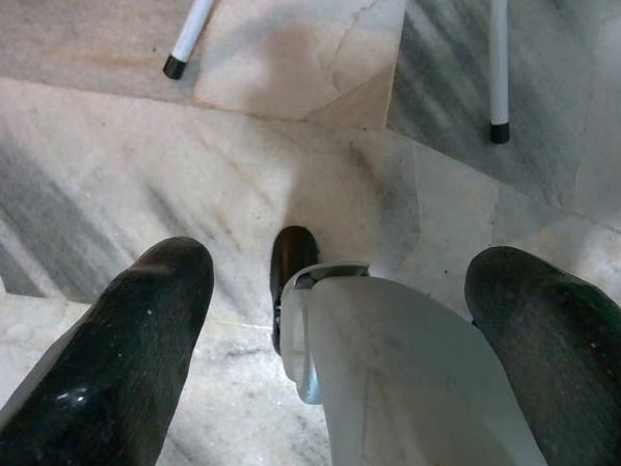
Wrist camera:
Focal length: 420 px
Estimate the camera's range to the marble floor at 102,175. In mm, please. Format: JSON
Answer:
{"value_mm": 618}
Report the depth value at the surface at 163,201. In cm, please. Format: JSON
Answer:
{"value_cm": 62.4}
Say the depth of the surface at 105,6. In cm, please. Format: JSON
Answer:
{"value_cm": 61.3}
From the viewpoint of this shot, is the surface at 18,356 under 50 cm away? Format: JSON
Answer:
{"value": false}
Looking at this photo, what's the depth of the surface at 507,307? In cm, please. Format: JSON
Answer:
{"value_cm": 8.6}
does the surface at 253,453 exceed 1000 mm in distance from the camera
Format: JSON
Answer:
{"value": false}
